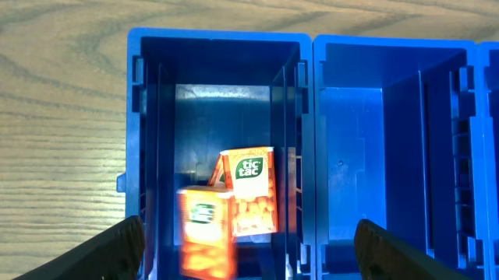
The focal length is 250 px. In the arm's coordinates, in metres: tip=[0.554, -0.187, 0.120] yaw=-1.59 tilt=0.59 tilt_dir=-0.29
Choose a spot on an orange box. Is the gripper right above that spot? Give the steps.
Orange box: at (207, 202)
Spot straight below the gripper: (231, 204)
Gap right in the picture ≈ -0.016 m
Gap up in the picture ≈ 0.001 m
Picture right, in the arm's axes = (cos(yaw), sin(yaw)) = (cos(-1.59), sin(-1.59)) = (-0.019, -1.000)
Picture up, in the arm's axes = (-sin(yaw), cos(yaw)) = (1.000, -0.019)
Move = gap right * picture right + gap up * picture up = -0.016 * (-0.019, -1.000) + 0.001 * (1.000, -0.019) = (0.001, 0.016) m
Target = tip + move = (0.554, -0.187) + (0.001, 0.016) = (0.555, -0.171) m
Length of the move = sqrt(0.001^2 + 0.016^2) = 0.016 m
Lined up (within 0.02 m)? 0.016 < 0.02, so yes
